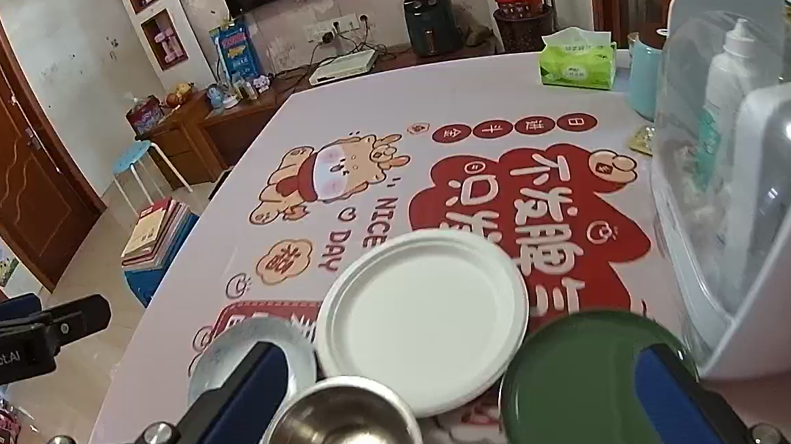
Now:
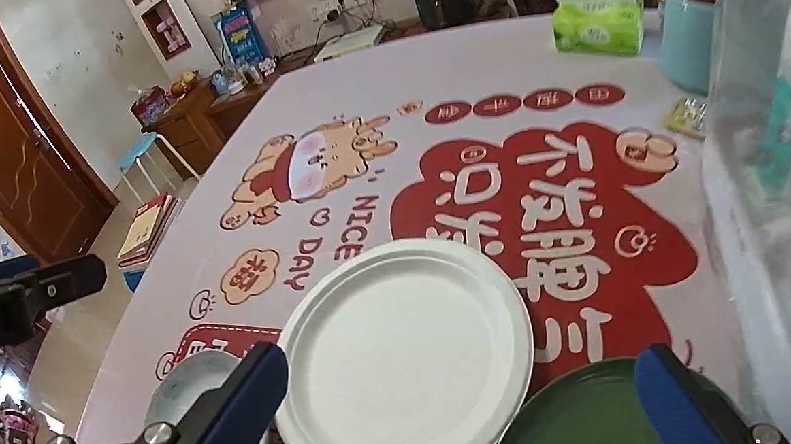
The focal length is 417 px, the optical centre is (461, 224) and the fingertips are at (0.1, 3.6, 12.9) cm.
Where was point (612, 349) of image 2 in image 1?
[586, 306]
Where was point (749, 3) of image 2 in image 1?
[684, 57]
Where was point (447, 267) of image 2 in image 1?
[461, 250]
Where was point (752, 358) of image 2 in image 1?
[689, 309]
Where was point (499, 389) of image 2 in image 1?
[503, 335]
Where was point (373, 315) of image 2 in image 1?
[400, 288]
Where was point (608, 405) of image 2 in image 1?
[584, 343]
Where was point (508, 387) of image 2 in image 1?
[510, 333]
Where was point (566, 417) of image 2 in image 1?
[554, 352]
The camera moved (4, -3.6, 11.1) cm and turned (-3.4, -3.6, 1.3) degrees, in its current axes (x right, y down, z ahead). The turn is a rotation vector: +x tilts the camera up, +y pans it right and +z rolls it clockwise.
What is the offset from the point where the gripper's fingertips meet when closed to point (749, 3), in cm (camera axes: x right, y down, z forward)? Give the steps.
In image 1: (684, 57)
Lens distortion: too large to triangulate
Estimated depth ≈ 18.0 cm
Right of the camera ≈ 17.3 cm
Down from the camera ≈ -13.4 cm
From the fingertips = (right, down, depth) - fingertips = (17.3, -13.4, 18.0) - (0.1, 3.6, 12.9) = (17.2, -17.0, 5.1) cm
Between the fingers? no
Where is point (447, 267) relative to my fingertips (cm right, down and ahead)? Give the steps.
In image 1: (461, 250)
Lens distortion: small
With the camera's turn undone = (461, 250) rotated by (3.4, 3.6, -1.3) degrees = (488, 225)
Disparity in y = 225 - 267 = -42 px
Pixels from centre = 225 - 224 = 1 px
Depth = (focal length × move down - pixels from centre × move ahead) / disparity = (417 × (-3.6) - 1 × 11.1) / (-42) = (-1501.2 - 11.1) / (-42) = -1512.3 / (-42) = 36.0 cm
Right of the camera = (x - centre x) × depth / focal length = (447 - 461) × 36.0 / 417 = -1.2 cm
Down from the camera = (y - centre y) × depth / focal length = (267 - 224) × 36.0 / 417 = 3.7 cm
From the fingertips = (right, down, depth) - fingertips = (-1.2, 3.7, 36.0) - (0.1, 3.6, 12.9) = (-1.3, 0.1, 23.1) cm
Between the fingers? no
